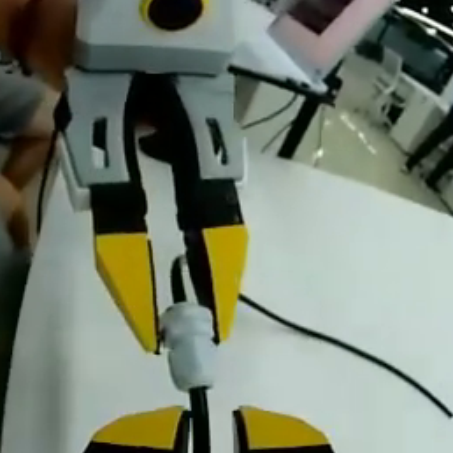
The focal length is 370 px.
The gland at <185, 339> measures 0.7 inches across.
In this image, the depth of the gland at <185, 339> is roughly 5.1 inches.
